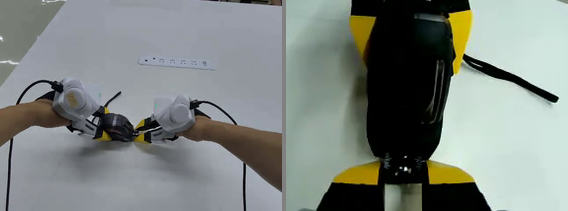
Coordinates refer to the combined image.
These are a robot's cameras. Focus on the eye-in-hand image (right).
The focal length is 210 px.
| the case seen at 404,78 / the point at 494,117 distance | 4 in |
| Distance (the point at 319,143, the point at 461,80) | 5 in |
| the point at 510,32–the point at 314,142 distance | 11 in |
